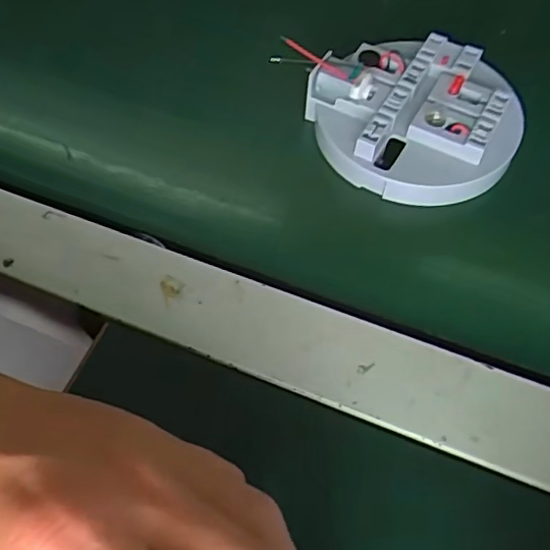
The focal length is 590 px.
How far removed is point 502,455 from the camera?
0.217 metres

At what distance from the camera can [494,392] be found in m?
0.227

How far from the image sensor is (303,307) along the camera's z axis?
0.248 meters

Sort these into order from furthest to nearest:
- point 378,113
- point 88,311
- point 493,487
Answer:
point 378,113
point 88,311
point 493,487

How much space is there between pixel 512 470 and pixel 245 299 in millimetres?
122

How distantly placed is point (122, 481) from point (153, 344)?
0.291 feet

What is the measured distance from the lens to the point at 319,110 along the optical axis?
0.309 metres

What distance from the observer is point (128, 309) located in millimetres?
246

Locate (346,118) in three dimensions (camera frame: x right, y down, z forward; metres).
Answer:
(0.036, -0.079, 0.298)

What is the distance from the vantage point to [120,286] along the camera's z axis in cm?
25.2

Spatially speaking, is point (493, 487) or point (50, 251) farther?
point (50, 251)

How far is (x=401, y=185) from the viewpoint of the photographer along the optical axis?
0.278 m

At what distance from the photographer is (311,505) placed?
0.691ft

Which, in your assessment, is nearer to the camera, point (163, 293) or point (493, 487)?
point (493, 487)

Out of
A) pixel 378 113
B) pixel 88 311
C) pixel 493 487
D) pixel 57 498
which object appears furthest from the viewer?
pixel 378 113

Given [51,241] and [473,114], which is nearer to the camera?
[51,241]

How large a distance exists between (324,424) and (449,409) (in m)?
0.048

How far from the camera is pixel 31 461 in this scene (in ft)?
0.497

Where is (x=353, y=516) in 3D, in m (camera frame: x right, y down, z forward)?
(0.028, 0.086, 0.208)

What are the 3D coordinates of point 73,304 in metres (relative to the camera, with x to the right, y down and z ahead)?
(-0.085, 0.012, 0.247)

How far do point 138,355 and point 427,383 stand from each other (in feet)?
0.384

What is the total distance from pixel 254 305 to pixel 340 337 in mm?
39
